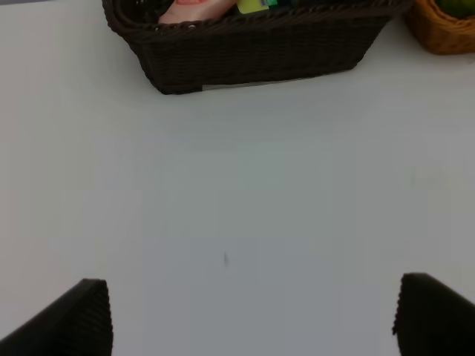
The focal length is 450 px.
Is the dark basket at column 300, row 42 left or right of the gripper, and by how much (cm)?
Right: 5.8 cm
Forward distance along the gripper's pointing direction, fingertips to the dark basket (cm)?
36.4 cm
